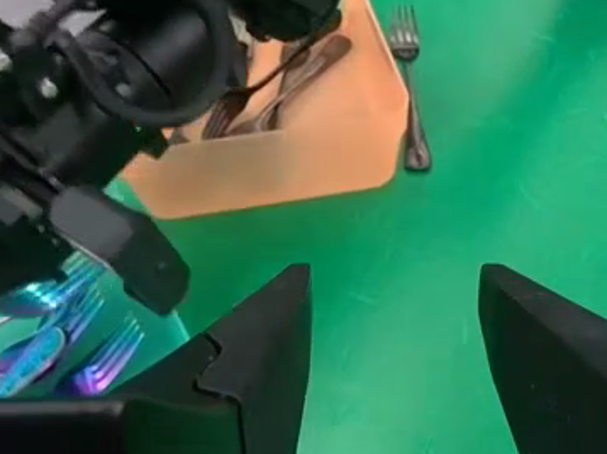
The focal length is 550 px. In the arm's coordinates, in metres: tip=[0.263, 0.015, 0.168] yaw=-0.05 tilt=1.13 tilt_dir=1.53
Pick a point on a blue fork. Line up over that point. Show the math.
Blue fork: pixel (116, 356)
Where the gripper would land: below the image
Offset right in the image: about -0.134 m
Offset up in the image: about 0.074 m
Image right, in the arm's axes = (cos(yaw), sin(yaw)) = (cos(-0.05), sin(-0.05)) = (0.999, -0.050)
Image up, in the arm's axes = (-sin(yaw), cos(yaw)) = (0.050, 0.999)
Move = offset right * image right + offset up * image up = -0.134 * (0.999, -0.050) + 0.074 * (0.050, 0.999) = (-0.130, 0.081) m
Target = tip + move = (0.263, 0.015) + (-0.130, 0.081) = (0.133, 0.096) m
Length of the move = sqrt((-0.130)^2 + 0.081^2) = 0.153 m
Lined up already (within 0.02 m)? 0.153 >= 0.02, so no
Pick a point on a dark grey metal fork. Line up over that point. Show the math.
Dark grey metal fork: pixel (402, 36)
Where the gripper would land: below the image
Offset right in the image: about 0.036 m
Offset up in the image: about 0.382 m
Image right, in the arm's axes = (cos(yaw), sin(yaw)) = (cos(-0.05), sin(-0.05)) = (0.999, -0.050)
Image up, in the arm's axes = (-sin(yaw), cos(yaw)) = (0.050, 0.999)
Move = offset right * image right + offset up * image up = 0.036 * (0.999, -0.050) + 0.382 * (0.050, 0.999) = (0.055, 0.380) m
Target = tip + move = (0.263, 0.015) + (0.055, 0.380) = (0.318, 0.395) m
Length of the move = sqrt(0.055^2 + 0.380^2) = 0.384 m
Lined up already (within 0.02 m)? 0.384 >= 0.02, so no
